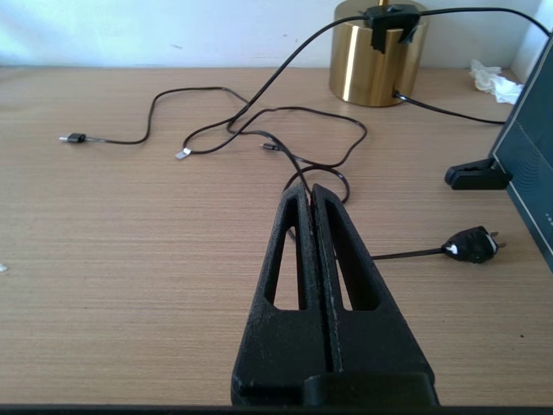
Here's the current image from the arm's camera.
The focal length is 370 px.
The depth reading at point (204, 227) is 36.8 cm.
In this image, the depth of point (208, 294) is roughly 31.9 cm.
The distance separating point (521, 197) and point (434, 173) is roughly 8.9 cm.
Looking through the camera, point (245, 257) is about 34.4 cm away.
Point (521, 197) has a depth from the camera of 38.3 cm.
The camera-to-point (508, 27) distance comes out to 54.2 cm.
